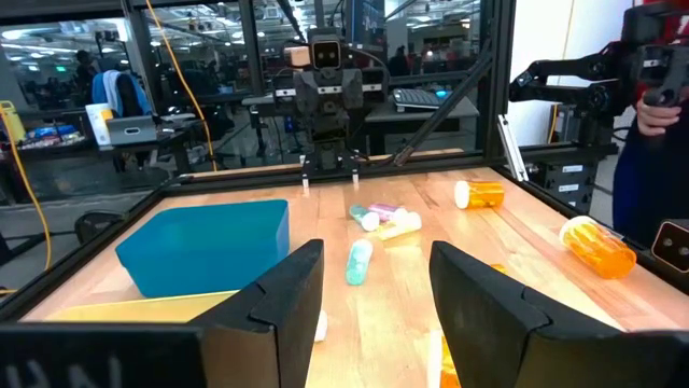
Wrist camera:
Starting from the middle of the photo, should the arm slide left or right to touch the orange bottle located at (587,237)?
=> right
Which border of the frame, left or right, lies nearest the orange bottle located at (587,237)?
=> right
Someone sees this photo directly on a screen. Which half, right or left, should they look at to find the part of the blue bin located at (219,260)?
=> left
